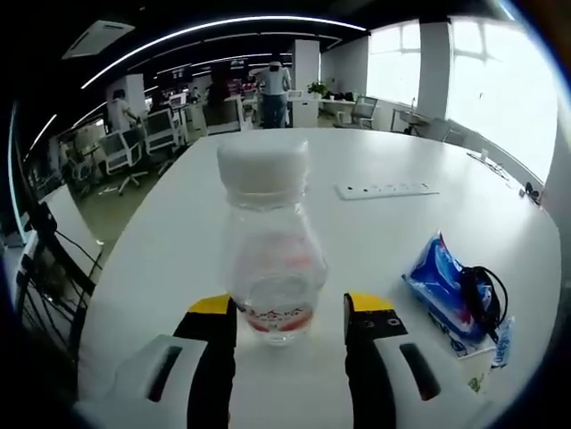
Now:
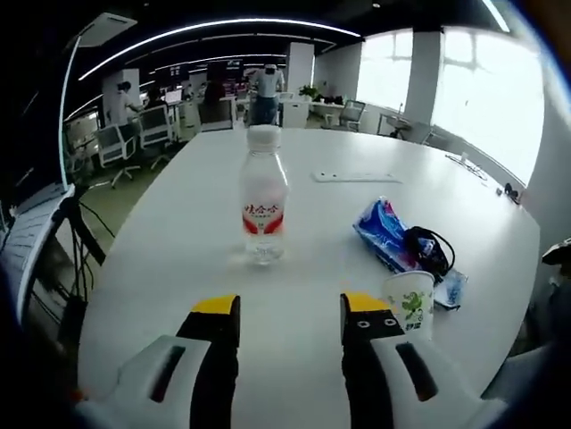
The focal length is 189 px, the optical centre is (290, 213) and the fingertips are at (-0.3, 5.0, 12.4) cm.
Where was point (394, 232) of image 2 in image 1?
[451, 281]
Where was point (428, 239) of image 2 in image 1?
[486, 286]
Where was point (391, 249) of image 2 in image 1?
[446, 305]
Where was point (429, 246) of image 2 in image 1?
[488, 295]
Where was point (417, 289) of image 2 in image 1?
[485, 369]
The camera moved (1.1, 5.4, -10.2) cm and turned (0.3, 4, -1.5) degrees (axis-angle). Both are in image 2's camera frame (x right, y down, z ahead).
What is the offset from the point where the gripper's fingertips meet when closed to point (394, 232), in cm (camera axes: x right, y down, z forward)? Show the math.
Same point in image 1: (451, 281)
Lens distortion: too large to triangulate
Estimated depth ≈ 26.9 cm
Right of the camera ≈ 16.7 cm
Down from the camera ≈ 3.1 cm
Offset = (right, down, depth) − fingertips = (16.7, 3.1, 26.9) − (-0.3, 5.0, 12.4) = (17.0, -1.9, 14.5) cm
Is that point where the fingertips would close? no
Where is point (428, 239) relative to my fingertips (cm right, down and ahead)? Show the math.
Same point in image 1: (486, 286)
Lens distortion: too large to triangulate
Estimated depth ≈ 24.2 cm
Right of the camera ≈ 22.2 cm
Down from the camera ≈ 4.2 cm
Offset = (right, down, depth) − fingertips = (22.2, 4.2, 24.2) − (-0.3, 5.0, 12.4) = (22.5, -0.8, 11.8) cm
Is that point where the fingertips would close? no
